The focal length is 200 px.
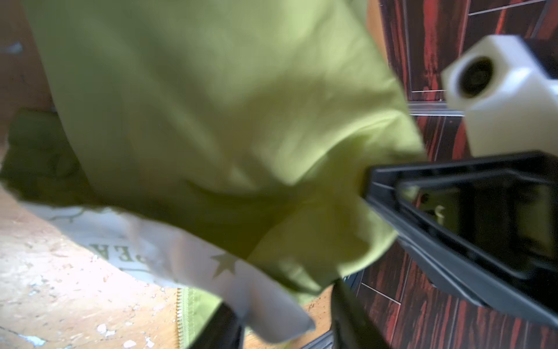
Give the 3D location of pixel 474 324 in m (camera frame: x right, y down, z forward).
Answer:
(0.437, 0.320, 0.456)

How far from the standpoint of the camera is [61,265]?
0.401ft

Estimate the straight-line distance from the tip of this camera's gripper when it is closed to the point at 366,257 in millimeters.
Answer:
41

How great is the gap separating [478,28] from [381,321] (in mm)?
706

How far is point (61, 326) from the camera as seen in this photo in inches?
5.00

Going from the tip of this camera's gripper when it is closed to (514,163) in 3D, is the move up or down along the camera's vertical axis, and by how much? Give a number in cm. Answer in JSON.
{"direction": "up", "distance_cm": 5.7}

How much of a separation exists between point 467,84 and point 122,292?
27.9 cm

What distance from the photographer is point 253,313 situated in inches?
2.65

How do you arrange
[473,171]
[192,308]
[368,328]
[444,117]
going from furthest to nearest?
[444,117], [192,308], [473,171], [368,328]

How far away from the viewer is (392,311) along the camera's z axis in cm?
54.5

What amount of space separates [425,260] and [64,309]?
0.707 feet

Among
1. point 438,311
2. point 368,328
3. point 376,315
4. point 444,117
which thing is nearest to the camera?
point 368,328

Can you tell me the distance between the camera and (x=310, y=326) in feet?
0.229

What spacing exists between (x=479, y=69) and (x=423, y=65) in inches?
21.72

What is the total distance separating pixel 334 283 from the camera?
0.299 ft

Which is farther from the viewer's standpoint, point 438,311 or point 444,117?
point 444,117

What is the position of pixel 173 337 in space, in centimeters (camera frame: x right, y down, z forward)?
(-11.1, 14.4, 18.9)

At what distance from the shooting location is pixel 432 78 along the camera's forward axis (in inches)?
22.51

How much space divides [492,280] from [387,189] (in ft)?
0.155

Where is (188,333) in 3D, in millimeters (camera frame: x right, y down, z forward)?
(-100, 146, 197)

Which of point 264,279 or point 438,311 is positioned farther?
point 438,311

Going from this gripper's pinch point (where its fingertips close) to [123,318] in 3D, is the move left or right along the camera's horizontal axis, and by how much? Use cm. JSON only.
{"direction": "left", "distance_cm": 12.9}

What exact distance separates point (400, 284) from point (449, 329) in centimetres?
12.7

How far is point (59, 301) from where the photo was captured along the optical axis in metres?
0.124

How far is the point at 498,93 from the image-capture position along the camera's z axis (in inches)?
4.30

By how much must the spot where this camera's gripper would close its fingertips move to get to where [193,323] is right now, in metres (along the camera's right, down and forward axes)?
(-0.096, 0.089, 0.106)
